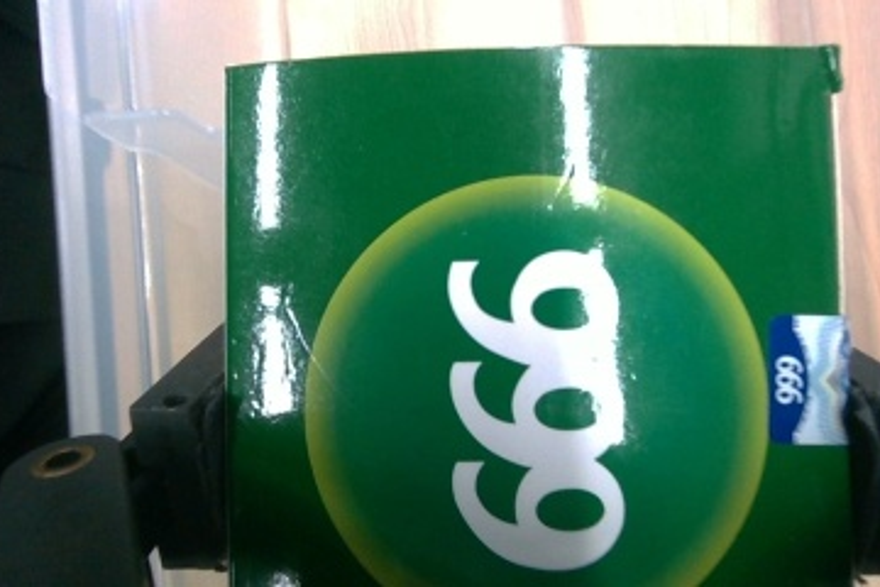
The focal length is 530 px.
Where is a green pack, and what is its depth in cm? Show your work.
Position in the image: (539, 333)
Edge pixels: (228, 315), (837, 315)
Size in the image = 837 - 228 = 609 px
Actual size ≈ 7.8 cm
Depth = focal length * actual size / size in the image = 530 * 7.8 / 609 = 6.8 cm
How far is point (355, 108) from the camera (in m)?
0.067
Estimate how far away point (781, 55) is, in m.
0.065
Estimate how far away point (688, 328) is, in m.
0.066
